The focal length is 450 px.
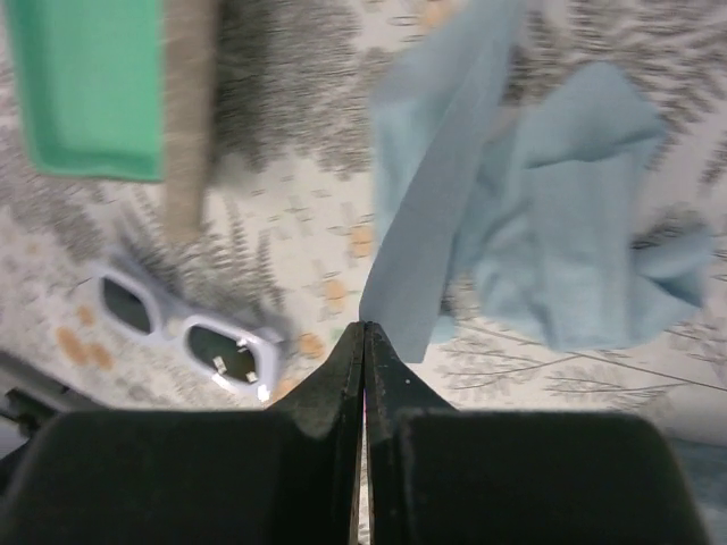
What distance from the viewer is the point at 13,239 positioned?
1.192 ft

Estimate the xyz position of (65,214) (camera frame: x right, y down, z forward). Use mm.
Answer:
(-217, -45, 316)

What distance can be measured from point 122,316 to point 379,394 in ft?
0.85

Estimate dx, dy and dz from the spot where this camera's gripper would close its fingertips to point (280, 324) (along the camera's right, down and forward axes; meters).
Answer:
(-0.050, 0.008, 0.114)

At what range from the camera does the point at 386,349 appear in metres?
0.12

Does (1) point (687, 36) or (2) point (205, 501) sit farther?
(1) point (687, 36)

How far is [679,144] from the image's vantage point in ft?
0.48

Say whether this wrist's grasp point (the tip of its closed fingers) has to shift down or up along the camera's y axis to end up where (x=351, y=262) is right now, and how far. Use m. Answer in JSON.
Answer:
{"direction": "up", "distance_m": 0.027}

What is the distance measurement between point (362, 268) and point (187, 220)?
83 millimetres

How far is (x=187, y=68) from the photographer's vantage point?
15.4 cm

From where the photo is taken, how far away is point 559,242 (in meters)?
0.16

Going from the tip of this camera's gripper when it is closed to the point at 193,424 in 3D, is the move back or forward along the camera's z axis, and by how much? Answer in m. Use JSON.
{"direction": "back", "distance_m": 0.116}

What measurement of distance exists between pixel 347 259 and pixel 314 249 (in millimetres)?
19

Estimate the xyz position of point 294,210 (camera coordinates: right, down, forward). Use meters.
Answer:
(-0.037, -0.034, 0.225)

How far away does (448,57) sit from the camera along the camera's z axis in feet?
0.53

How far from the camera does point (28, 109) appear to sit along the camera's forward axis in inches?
7.92

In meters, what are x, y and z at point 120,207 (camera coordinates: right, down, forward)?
(-0.160, -0.045, 0.285)

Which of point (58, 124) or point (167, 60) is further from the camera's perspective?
point (58, 124)

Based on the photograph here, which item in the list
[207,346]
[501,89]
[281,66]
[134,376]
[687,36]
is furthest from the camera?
[134,376]

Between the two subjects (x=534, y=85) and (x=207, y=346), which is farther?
(x=207, y=346)

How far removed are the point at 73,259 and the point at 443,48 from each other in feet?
1.03

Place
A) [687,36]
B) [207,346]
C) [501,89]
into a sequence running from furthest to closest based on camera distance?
[207,346], [501,89], [687,36]

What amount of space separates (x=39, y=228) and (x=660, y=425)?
42.0 centimetres

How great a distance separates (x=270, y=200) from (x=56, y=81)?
0.11 m

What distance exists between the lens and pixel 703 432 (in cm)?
17.8

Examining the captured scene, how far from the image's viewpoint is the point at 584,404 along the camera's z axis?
19.7 centimetres

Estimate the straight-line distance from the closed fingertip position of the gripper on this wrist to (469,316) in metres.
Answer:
0.07
